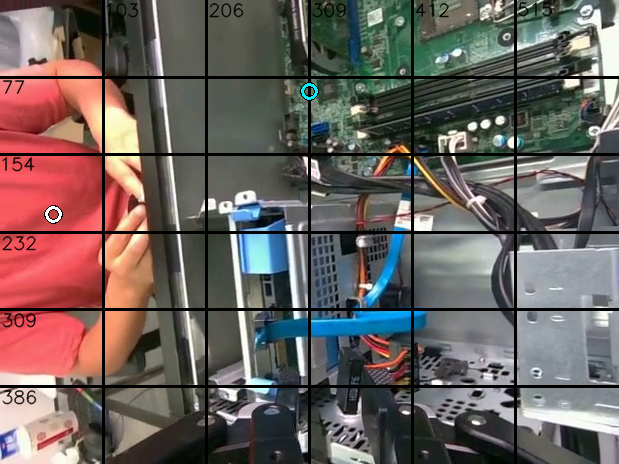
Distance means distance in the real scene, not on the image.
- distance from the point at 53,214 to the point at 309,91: 21.8 inches.
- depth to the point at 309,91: 14.2 inches.
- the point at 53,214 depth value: 26.4 inches.
